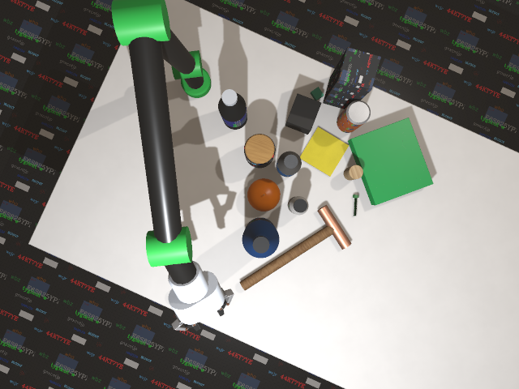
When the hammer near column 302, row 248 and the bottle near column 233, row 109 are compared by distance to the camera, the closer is the bottle.
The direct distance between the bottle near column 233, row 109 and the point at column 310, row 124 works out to 20.5 cm.
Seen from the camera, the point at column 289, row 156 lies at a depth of 101.7 cm.
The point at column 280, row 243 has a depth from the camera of 115.5 cm.
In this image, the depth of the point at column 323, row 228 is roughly 113.8 cm.
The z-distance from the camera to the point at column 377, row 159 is 111.4 cm.
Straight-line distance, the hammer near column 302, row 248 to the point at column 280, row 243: 5.8 cm.
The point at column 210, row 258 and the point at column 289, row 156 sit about 33.0 cm from each other.
